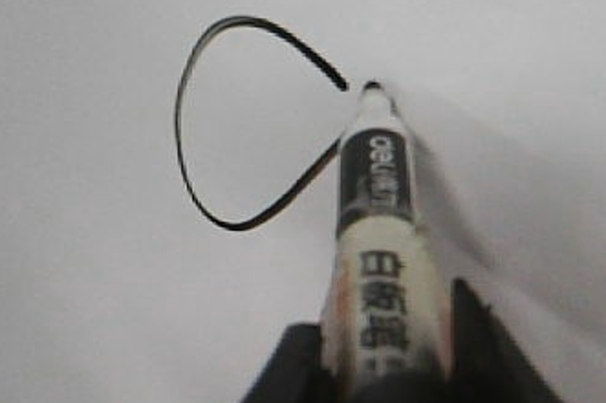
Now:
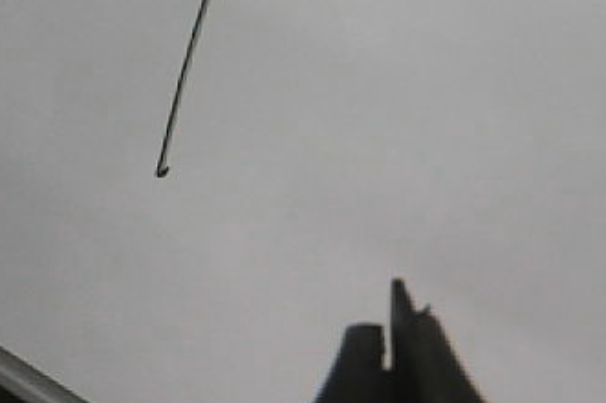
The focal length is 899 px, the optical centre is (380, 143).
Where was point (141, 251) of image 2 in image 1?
out of view
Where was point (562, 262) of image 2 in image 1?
out of view
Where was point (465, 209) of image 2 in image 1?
out of view
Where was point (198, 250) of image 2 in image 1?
out of view
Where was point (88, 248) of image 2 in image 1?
out of view
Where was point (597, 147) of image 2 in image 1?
out of view
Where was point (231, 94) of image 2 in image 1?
out of view
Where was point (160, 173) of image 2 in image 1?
out of view
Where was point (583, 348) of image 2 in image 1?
out of view
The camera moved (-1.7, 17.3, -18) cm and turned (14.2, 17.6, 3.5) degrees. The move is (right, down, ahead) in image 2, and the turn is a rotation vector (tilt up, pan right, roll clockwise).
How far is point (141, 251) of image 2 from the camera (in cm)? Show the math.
Same point in image 1: out of view, so can't triangulate
Depth by eye ≈ 42.3 cm
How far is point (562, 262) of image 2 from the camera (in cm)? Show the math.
Same point in image 1: out of view, so can't triangulate
Depth by eye ≈ 33.8 cm
